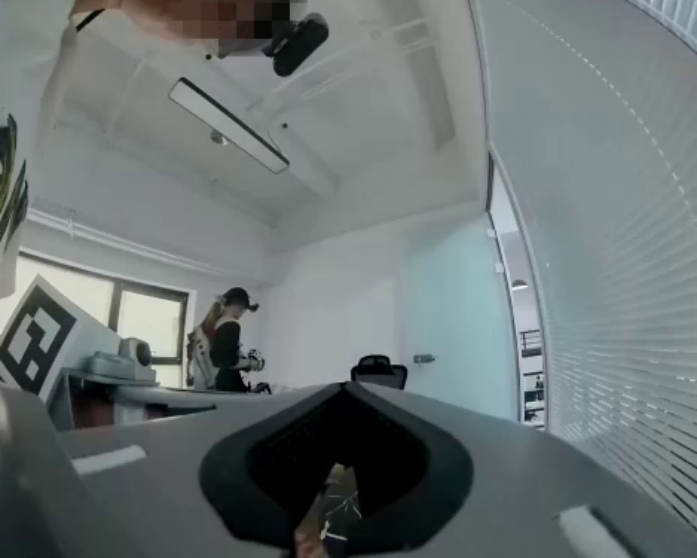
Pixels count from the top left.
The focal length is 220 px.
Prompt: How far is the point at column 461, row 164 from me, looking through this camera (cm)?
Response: It's roughly 228.5 cm from the lens.

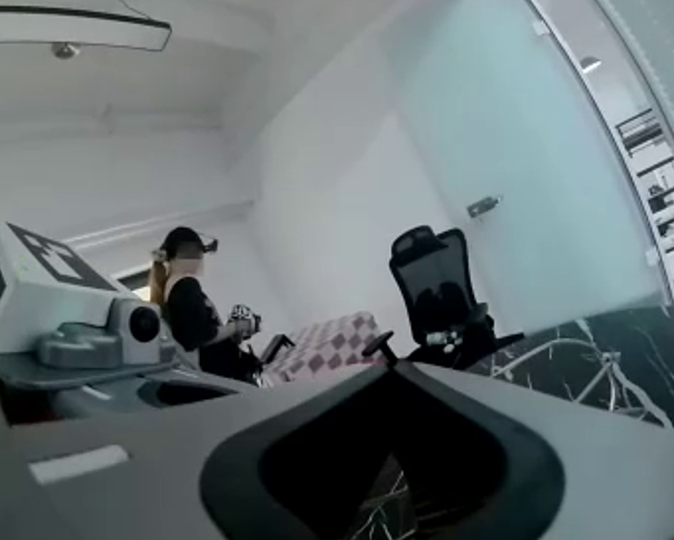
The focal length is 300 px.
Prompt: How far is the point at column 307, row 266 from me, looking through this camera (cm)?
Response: It's roughly 282.3 cm from the lens.

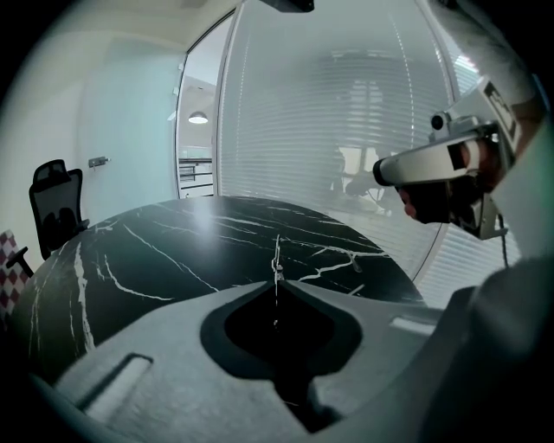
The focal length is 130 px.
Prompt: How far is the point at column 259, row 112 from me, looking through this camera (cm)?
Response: It's roughly 51.5 cm from the lens.

